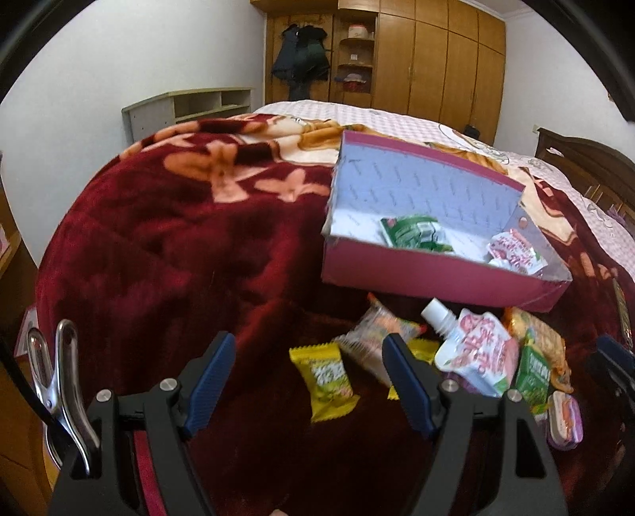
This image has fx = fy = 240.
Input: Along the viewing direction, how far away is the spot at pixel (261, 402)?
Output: roughly 124mm
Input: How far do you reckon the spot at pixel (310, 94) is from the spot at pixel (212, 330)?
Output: roughly 3435mm
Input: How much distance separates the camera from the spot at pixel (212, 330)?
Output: roughly 161mm
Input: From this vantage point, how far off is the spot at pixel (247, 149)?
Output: roughly 341mm
